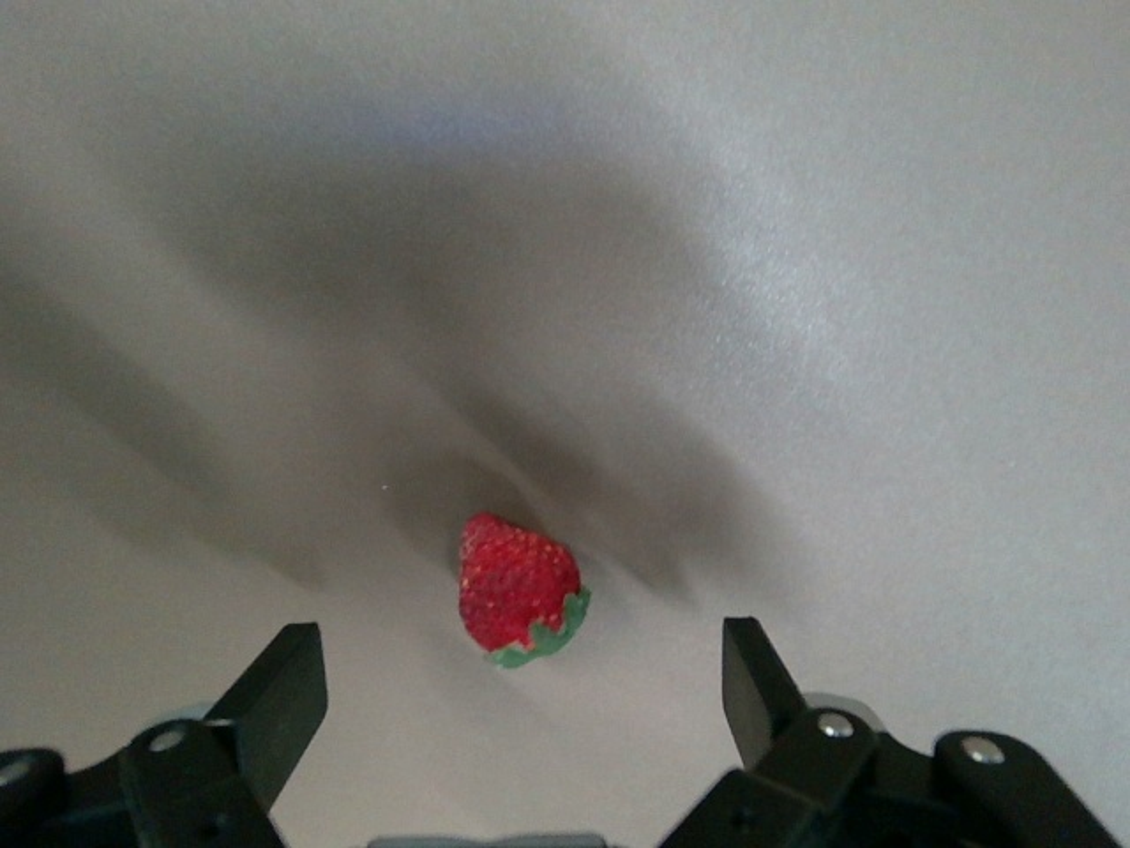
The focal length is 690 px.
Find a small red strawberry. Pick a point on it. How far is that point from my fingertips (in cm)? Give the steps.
Where the fingertips would meet: pixel (524, 675), depth ≈ 16.4 cm
Small red strawberry: pixel (523, 599), depth ≈ 14.4 cm
Forward = object depth − fingertip depth = 14.4 − 16.4 = -2.0 cm
Right of the fingertips ≈ 0.1 cm
Down from the fingertips ≈ -2.3 cm
Straight-line distance = √(forward² + right² + down²) = √((-2.0)² + 0.1² + (-2.3)²) = 3.0 cm
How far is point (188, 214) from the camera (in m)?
0.15
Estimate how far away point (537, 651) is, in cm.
14.6
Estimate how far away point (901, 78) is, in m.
0.14
